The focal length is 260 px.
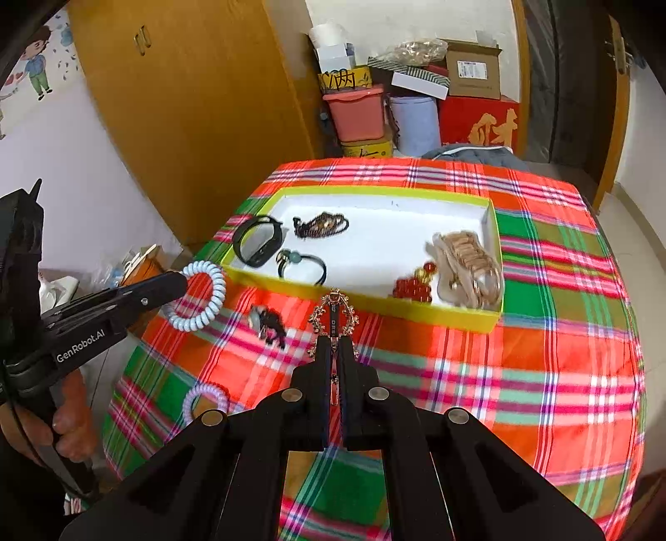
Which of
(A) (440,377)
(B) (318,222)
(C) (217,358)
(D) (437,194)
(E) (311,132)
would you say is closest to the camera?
(A) (440,377)

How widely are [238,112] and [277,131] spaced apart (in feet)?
0.462

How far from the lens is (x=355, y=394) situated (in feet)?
0.267

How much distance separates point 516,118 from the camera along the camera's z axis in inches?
28.75

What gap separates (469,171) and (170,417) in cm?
50.3

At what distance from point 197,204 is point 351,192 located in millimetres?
876

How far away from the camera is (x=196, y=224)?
1029mm

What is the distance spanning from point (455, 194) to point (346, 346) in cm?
23.2

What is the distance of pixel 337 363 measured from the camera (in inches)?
4.13

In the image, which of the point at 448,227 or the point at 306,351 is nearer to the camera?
the point at 306,351

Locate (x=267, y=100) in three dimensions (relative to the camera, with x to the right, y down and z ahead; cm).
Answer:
(-18.2, -51.0, 58.1)

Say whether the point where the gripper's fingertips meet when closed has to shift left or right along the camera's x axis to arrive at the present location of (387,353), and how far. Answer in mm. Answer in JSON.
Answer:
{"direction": "right", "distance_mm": 44}

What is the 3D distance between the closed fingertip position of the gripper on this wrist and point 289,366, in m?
0.096

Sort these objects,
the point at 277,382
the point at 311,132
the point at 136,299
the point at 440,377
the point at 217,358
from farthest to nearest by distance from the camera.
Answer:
the point at 311,132 > the point at 217,358 > the point at 277,382 > the point at 440,377 > the point at 136,299

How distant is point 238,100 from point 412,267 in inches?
27.74

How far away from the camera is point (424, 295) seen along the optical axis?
0.678ft

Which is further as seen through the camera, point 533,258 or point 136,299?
point 533,258

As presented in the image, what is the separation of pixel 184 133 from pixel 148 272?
1.664 feet

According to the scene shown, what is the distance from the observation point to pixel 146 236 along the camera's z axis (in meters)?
0.952

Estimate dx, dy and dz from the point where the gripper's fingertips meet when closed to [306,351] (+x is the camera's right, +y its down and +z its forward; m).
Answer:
(-0.022, 0.025, 0.086)

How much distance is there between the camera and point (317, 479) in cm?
14.3

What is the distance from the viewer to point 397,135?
903mm

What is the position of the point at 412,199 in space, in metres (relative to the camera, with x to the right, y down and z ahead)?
(0.095, -0.095, 0.281)

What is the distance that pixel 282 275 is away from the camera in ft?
0.889

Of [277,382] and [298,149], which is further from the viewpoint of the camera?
[298,149]

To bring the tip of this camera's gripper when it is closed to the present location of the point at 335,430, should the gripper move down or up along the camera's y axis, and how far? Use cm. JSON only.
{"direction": "down", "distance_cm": 7.5}

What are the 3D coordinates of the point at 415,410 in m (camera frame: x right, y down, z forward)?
(0.026, 0.041, 0.069)
